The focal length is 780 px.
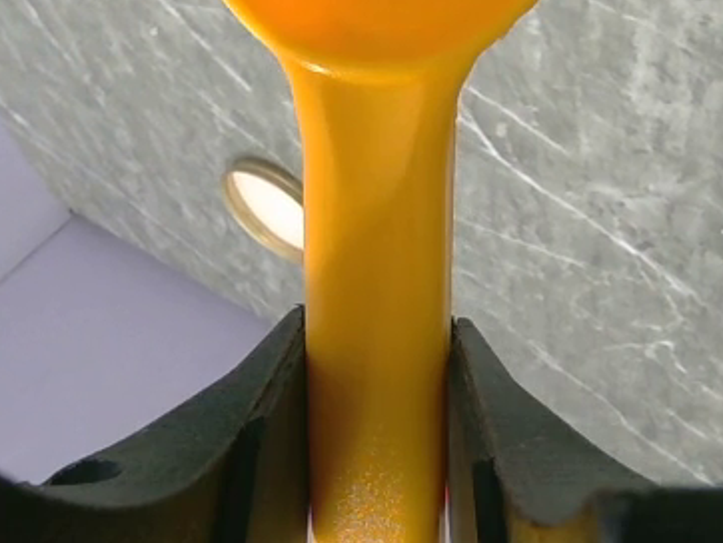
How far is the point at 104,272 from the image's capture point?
0.82m

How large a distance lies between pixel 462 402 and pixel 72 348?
0.72 meters

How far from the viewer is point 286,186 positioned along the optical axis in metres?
0.47

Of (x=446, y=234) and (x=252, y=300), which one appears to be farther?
(x=252, y=300)

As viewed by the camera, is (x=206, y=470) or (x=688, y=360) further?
(x=688, y=360)

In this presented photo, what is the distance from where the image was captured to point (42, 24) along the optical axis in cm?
50.8

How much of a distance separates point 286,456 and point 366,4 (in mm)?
58

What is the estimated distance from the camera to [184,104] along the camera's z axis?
47.8 cm

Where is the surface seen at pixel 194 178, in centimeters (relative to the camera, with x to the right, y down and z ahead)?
(-11.5, -6.5, 55.3)

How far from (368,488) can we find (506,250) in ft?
0.91

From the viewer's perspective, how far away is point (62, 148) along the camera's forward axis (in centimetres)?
66.8

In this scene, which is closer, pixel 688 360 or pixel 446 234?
pixel 446 234

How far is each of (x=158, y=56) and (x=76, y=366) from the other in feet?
1.32

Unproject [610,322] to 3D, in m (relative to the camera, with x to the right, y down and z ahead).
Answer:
(0.126, 0.026, 0.388)

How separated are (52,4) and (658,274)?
38.4 centimetres

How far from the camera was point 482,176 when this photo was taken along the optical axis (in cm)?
35.9

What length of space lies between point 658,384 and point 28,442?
558mm

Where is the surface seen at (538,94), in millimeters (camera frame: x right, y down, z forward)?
(69, -69, 297)

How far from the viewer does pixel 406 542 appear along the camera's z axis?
131mm

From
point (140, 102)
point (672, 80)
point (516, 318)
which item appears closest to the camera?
point (672, 80)

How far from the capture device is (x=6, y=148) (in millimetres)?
742

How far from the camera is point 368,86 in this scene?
4.20 inches

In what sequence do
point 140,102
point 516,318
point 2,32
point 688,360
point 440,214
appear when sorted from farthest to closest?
point 2,32, point 140,102, point 516,318, point 688,360, point 440,214
